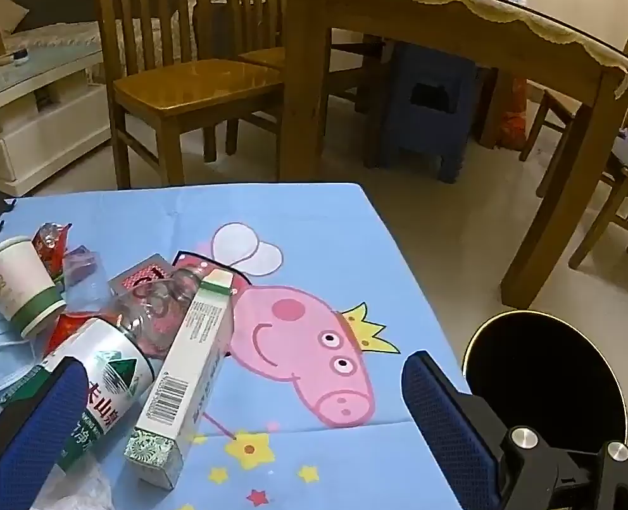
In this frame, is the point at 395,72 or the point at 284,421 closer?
the point at 284,421

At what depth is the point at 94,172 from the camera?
51.94 inches

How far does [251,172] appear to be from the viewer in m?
1.419

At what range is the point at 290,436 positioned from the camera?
0.838ft

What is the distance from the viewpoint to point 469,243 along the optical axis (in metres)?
1.288

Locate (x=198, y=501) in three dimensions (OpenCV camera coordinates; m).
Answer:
(-0.067, 0.161, 0.207)

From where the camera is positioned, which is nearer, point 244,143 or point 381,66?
point 381,66

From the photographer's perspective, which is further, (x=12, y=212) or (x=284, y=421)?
(x=12, y=212)

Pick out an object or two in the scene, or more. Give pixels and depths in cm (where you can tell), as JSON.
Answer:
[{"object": "crumpled white tissue", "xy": [77, 503], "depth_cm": 16.6}, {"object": "clear plastic bottle", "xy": [111, 366]}, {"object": "long white-green box", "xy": [183, 372], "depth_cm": 23.0}, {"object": "paper cup", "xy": [16, 285], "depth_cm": 24.0}, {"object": "dining table", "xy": [459, 23], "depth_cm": 67.6}, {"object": "black round bin", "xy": [548, 378], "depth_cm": 44.3}]

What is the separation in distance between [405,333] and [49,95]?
1539mm

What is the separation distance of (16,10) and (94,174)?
8.068ft

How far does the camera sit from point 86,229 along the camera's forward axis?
39.5 cm

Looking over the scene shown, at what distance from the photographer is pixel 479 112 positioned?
1.934 m

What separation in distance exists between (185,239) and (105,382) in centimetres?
22.4

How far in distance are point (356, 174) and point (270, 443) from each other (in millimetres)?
1369

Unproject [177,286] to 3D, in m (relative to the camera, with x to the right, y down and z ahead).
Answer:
(-0.118, 0.028, 0.324)

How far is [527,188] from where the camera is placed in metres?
1.688

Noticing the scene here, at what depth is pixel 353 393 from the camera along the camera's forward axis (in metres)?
0.294
